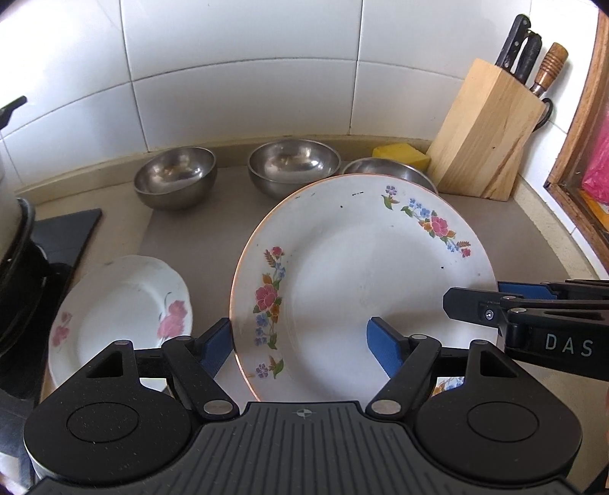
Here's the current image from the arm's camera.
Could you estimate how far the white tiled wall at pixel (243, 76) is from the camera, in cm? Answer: 32.6
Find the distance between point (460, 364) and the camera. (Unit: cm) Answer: 8.4
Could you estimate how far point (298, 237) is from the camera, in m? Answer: 0.155
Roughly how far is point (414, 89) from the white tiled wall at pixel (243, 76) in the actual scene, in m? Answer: 0.258
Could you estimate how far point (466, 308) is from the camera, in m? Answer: 0.135
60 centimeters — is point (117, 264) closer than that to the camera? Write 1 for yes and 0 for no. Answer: 1
